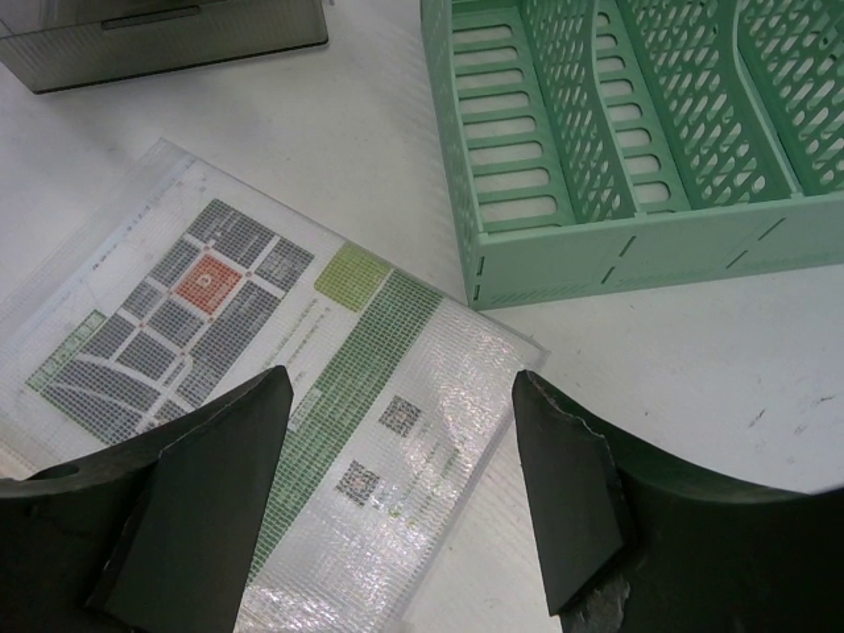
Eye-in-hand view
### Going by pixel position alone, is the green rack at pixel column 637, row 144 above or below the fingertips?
In the frame, the green rack at pixel column 637, row 144 is above the fingertips.

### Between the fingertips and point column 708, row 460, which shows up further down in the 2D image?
In the 2D image, point column 708, row 460 appears further down.

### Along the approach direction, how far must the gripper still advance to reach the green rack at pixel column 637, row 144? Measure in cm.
About 25.5 cm, forward only.

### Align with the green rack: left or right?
Easy: right.

